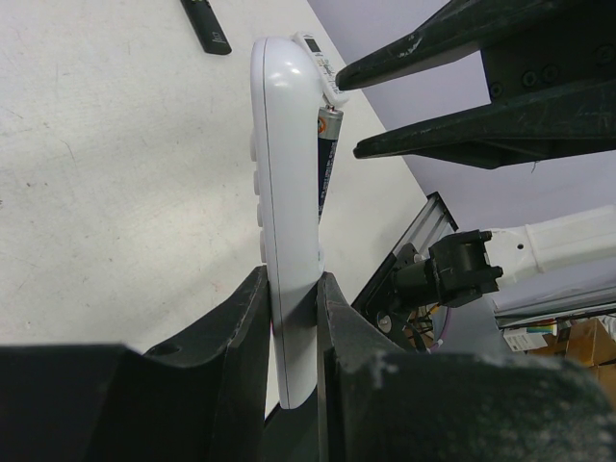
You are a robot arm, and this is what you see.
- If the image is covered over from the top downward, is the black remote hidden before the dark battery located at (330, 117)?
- yes
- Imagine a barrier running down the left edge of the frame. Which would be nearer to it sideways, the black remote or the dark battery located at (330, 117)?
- the black remote
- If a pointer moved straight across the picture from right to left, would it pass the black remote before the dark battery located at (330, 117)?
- no
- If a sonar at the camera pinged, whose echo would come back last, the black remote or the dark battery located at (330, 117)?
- the black remote
